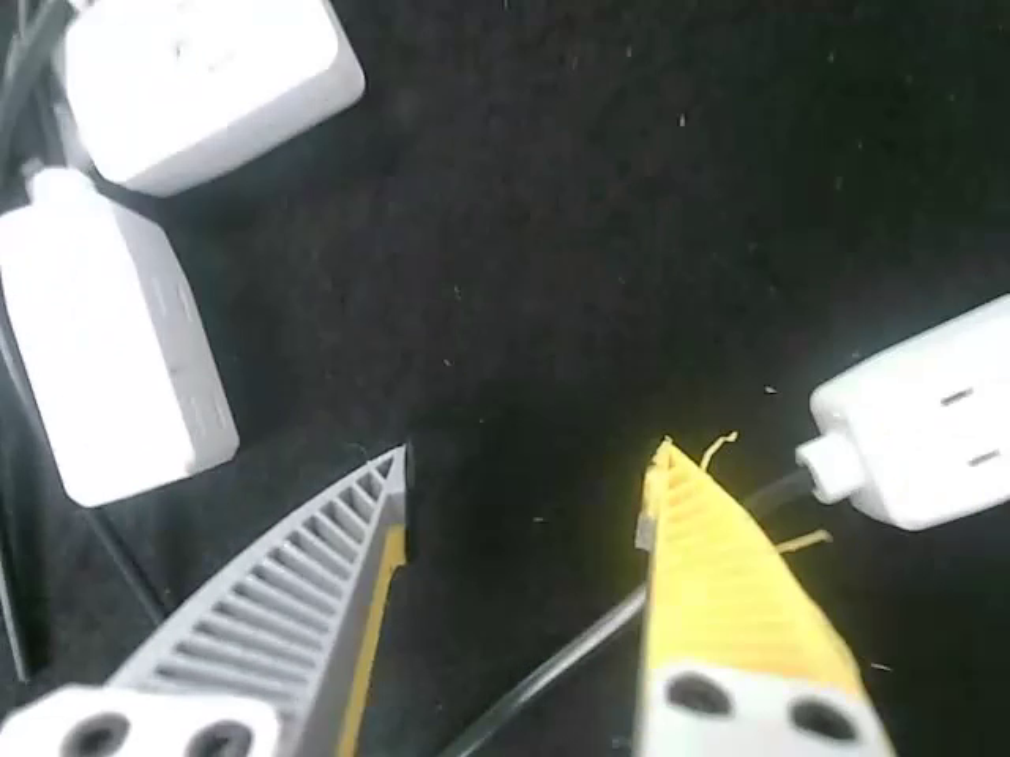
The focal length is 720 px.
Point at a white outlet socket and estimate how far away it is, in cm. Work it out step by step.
Position in the image: (931, 432)
Edges: (889, 349), (966, 517)
Size in pixels = √((966 − 889)² + (517 − 349)²) = 185 px
Real size ≈ 3.3 cm
Distance = focal length × real size / size in pixels = 720 × 3.3 / 185 = 12.8 cm
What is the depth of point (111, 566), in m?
0.143
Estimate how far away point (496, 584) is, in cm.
14.4
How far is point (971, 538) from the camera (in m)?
0.145
